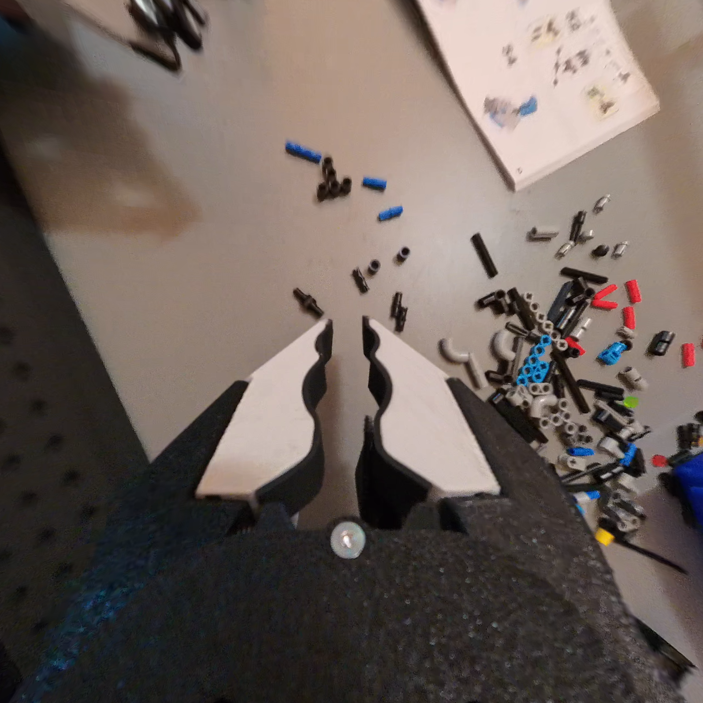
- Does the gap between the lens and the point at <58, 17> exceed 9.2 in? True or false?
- false
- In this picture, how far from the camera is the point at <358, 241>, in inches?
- 7.7 in
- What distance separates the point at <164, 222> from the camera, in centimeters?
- 18.8 cm
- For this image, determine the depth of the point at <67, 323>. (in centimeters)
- 17.2 cm
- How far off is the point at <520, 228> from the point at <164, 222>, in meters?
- 0.236 m
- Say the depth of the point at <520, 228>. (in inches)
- 8.0 in
